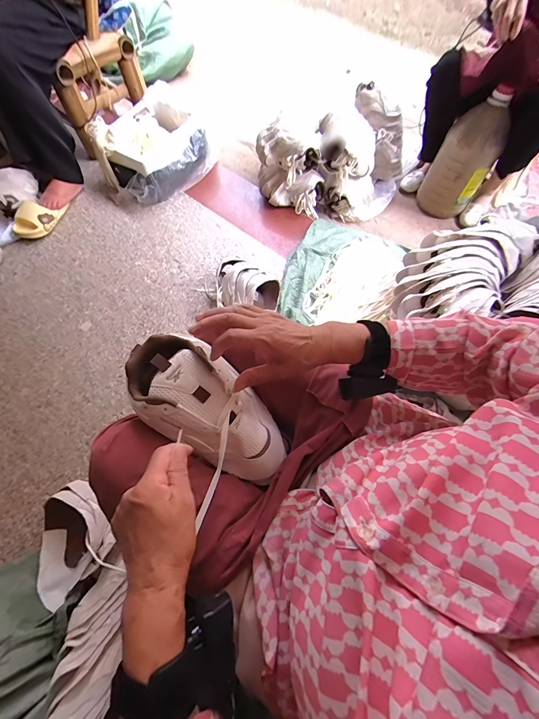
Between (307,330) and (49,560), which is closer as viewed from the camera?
(307,330)

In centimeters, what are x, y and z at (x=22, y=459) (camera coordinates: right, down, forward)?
(-65.7, 26.6, 80.1)

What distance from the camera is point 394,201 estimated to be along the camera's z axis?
1381mm

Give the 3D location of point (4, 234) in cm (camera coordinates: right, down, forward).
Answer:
(-94.8, -44.8, 107.6)

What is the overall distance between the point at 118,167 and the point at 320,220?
0.785 meters

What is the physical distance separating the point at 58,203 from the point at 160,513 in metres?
1.346

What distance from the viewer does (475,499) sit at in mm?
230

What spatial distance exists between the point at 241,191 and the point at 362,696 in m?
1.378

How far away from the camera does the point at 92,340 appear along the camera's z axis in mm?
943

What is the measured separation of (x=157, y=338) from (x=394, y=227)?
122.3cm

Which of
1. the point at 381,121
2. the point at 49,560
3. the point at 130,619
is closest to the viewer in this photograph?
the point at 130,619

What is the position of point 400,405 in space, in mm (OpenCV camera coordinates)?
(190, 67, 436)

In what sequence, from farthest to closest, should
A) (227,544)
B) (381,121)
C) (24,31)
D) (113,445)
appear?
1. (381,121)
2. (24,31)
3. (113,445)
4. (227,544)

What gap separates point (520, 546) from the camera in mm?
176

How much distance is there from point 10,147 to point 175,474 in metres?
1.464

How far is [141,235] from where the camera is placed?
1123 millimetres

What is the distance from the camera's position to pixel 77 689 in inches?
18.84

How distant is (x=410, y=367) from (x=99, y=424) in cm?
82.5

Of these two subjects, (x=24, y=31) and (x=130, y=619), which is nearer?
(x=130, y=619)

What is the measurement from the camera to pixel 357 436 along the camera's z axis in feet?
1.283

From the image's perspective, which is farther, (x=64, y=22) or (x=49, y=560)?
(x=64, y=22)

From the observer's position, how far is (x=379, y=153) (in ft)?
4.391

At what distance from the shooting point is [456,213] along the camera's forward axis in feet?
4.437
